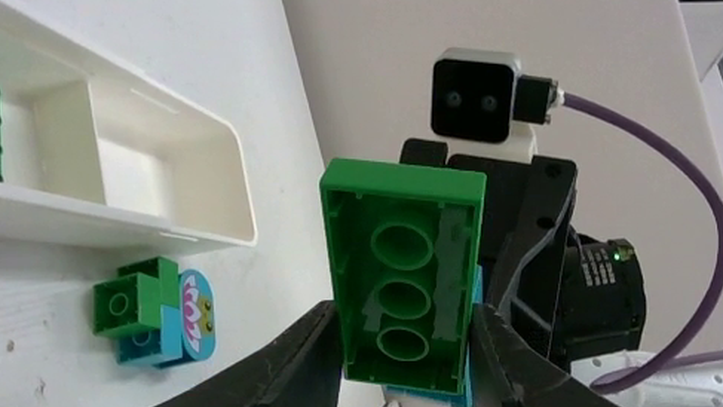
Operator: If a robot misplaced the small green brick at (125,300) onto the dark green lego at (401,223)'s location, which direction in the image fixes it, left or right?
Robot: left
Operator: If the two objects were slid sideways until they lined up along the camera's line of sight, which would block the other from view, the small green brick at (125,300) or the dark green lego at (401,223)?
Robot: the dark green lego
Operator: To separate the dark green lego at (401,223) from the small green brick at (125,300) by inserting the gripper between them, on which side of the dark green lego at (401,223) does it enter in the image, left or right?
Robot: left
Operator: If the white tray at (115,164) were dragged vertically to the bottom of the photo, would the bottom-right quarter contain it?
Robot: no
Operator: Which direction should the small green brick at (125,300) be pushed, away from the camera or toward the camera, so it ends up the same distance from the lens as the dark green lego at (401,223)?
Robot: toward the camera
